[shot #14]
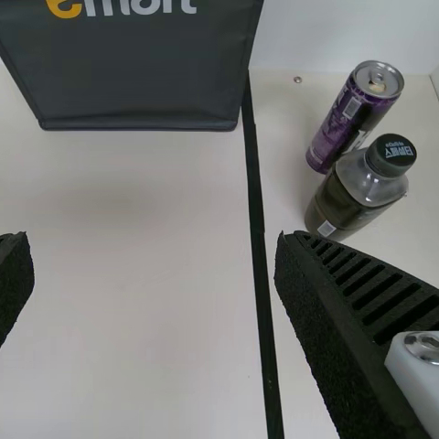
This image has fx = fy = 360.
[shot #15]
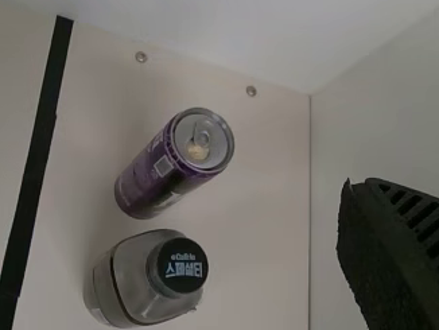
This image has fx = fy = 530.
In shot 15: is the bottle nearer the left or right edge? Left.
